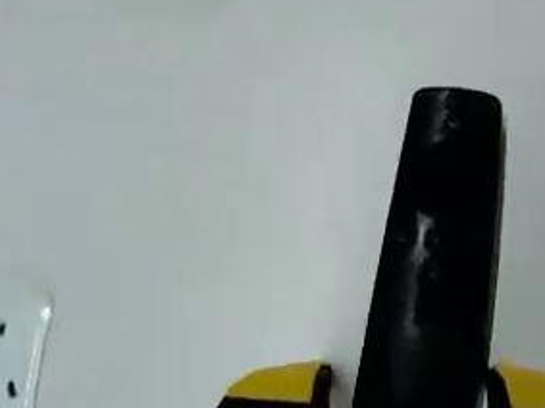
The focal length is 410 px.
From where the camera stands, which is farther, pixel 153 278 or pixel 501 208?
pixel 153 278

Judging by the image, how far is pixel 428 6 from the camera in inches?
7.71

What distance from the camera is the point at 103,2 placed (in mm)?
318

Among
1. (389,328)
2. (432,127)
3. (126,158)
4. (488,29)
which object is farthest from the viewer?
(126,158)

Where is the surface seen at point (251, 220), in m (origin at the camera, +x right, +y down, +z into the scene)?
(-0.009, 0.007, 0.175)

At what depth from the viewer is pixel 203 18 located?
0.251 meters

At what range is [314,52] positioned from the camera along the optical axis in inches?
8.05

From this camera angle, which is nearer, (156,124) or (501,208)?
(501,208)

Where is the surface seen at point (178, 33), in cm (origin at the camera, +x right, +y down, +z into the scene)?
(-6.9, -10.8, 25.1)

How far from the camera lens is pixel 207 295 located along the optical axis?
6.59 inches

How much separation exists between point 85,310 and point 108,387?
0.129 ft

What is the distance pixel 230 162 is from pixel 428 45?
115 millimetres

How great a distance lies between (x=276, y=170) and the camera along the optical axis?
0.181 m

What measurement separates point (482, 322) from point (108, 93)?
9.71 inches

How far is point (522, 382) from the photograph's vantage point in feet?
0.256

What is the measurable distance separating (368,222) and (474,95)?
2.68 inches

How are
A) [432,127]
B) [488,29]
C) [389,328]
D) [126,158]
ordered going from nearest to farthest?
[389,328] < [432,127] < [488,29] < [126,158]

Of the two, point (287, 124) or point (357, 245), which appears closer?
point (357, 245)

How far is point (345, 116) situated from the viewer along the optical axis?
0.592 feet

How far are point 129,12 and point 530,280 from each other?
323 mm

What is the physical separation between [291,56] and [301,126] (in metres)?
0.047

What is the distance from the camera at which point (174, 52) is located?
24.3cm

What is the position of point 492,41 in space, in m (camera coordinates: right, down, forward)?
(0.108, -0.084, 0.173)
